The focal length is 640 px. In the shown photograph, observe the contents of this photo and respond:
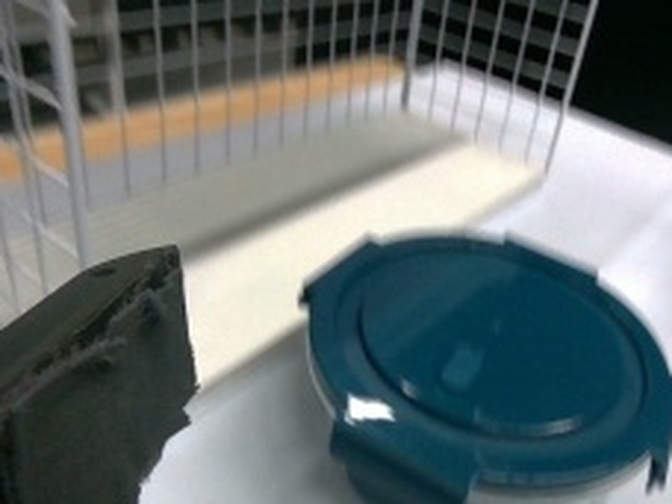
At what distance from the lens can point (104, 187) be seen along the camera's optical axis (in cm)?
42.9

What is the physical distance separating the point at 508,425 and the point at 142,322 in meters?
0.16

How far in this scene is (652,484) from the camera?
21.0 centimetres

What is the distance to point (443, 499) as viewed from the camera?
0.20 metres

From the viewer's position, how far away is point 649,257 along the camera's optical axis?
1.462 ft

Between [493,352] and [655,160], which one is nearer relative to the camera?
[493,352]

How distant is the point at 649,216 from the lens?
0.50 metres

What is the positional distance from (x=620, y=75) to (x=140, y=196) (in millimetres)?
647

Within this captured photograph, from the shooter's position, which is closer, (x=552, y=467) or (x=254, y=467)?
(x=552, y=467)

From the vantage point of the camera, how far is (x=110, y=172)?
44.5cm

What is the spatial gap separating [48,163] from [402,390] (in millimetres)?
330

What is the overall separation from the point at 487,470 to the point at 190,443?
13.9cm

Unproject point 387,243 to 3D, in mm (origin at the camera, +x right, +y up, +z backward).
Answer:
(25, 4, -297)

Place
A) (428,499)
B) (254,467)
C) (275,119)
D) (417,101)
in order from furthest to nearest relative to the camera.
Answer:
1. (417,101)
2. (275,119)
3. (254,467)
4. (428,499)

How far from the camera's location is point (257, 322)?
0.33m

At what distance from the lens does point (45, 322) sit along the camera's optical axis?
7.6 centimetres

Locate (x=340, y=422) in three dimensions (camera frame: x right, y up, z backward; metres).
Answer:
(0.002, -0.056, -0.210)
